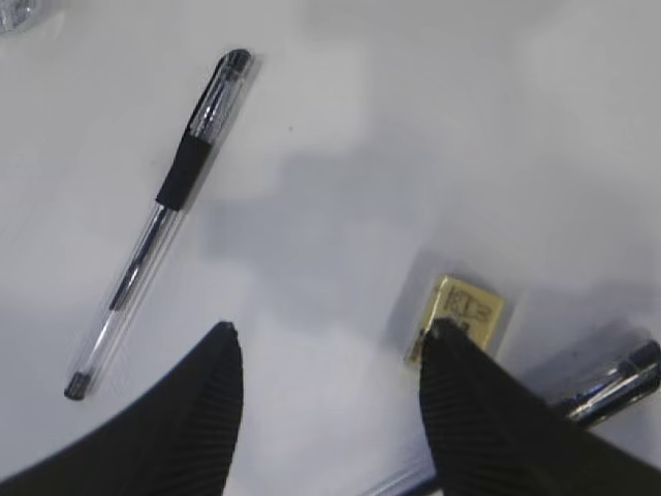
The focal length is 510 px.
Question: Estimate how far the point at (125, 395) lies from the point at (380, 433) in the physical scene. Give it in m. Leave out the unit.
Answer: 0.104

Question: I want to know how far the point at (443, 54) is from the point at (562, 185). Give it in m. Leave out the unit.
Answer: 0.063

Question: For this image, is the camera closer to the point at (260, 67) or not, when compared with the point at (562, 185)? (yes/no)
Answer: No

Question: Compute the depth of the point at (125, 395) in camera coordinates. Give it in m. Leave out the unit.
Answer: 0.205

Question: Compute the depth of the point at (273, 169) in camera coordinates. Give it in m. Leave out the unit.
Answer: 0.200

